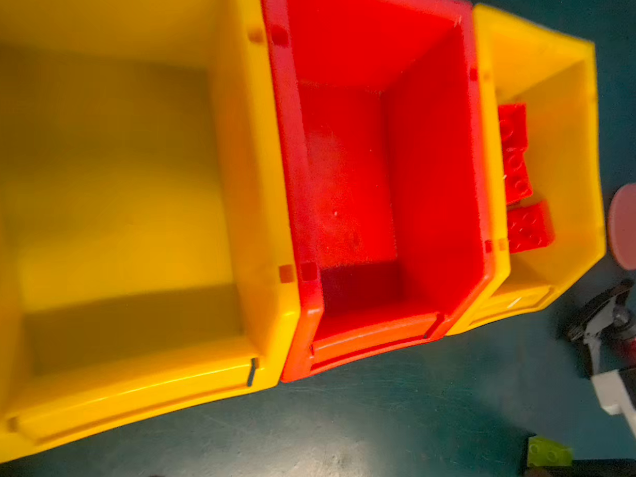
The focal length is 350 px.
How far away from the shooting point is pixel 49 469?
169 mm

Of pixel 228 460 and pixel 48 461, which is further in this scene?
pixel 228 460

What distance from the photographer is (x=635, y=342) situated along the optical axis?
33.7cm

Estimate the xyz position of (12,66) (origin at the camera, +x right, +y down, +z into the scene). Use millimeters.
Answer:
(-139, -72, 179)

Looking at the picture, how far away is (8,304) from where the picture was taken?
0.518 ft

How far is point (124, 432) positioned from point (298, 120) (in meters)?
0.173

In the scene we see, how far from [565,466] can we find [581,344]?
0.119 m

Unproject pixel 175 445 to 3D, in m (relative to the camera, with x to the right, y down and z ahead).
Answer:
(-0.080, 0.109, 0.191)

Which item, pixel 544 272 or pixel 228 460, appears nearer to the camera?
pixel 228 460

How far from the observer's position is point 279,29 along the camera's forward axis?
0.148 meters

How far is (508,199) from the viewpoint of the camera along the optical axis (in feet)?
0.832

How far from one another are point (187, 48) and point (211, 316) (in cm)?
13.3

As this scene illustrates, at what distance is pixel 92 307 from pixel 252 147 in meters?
0.115

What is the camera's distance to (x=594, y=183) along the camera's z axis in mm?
248

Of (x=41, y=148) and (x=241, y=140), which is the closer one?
(x=241, y=140)

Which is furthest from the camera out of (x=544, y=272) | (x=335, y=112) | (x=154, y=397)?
(x=544, y=272)

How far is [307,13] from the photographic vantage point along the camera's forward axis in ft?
0.586

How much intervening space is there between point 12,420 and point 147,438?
7.4 centimetres

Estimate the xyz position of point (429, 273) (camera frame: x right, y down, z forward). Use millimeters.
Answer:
(76, 23, 229)

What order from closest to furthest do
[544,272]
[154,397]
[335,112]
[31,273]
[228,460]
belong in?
[154,397], [31,273], [228,460], [335,112], [544,272]

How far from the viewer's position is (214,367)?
159mm

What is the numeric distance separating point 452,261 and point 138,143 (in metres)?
0.189

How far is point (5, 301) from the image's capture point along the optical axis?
15.6cm
